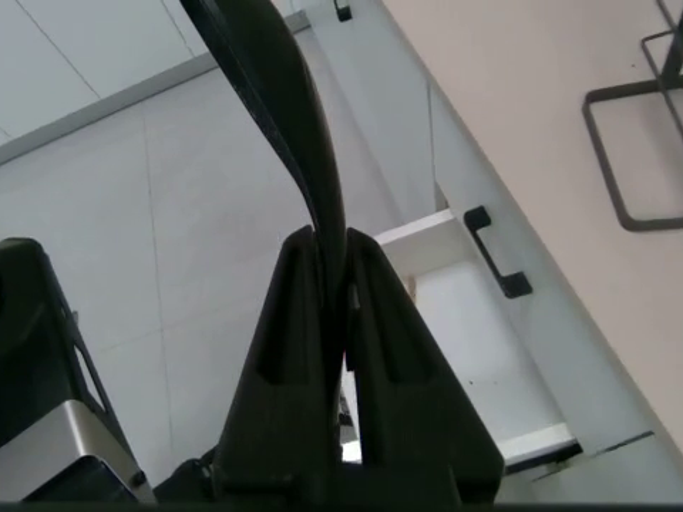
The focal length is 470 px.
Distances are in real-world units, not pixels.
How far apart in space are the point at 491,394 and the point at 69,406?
544mm

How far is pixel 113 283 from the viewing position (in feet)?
4.667

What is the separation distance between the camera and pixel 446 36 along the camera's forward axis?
1.450ft

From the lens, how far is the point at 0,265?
410mm

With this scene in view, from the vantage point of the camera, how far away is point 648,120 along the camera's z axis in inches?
13.72

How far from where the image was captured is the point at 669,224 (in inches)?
12.06

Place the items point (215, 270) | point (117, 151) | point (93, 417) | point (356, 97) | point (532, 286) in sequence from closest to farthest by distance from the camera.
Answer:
point (93, 417), point (532, 286), point (356, 97), point (215, 270), point (117, 151)

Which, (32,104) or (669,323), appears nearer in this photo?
(669,323)

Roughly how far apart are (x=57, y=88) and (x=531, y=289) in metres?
1.736

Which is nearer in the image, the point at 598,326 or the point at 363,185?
the point at 598,326

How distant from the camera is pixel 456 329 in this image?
72.7cm

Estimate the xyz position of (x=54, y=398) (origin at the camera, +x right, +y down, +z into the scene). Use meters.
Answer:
(-0.229, 0.115, 0.346)

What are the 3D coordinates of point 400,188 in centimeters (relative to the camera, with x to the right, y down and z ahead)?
(11.7, -13.8, 96.5)

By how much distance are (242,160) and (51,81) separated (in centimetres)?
75.2

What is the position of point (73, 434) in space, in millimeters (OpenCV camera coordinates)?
(-200, 133, 324)

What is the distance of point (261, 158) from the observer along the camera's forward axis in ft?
4.802

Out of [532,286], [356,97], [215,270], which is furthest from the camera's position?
[215,270]

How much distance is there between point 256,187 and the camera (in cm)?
142.2

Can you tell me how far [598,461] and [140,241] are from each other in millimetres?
1384

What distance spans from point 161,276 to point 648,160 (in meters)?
1.306

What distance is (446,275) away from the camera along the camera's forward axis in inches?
30.25

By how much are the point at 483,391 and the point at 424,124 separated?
0.382 m

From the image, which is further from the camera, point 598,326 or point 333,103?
point 333,103
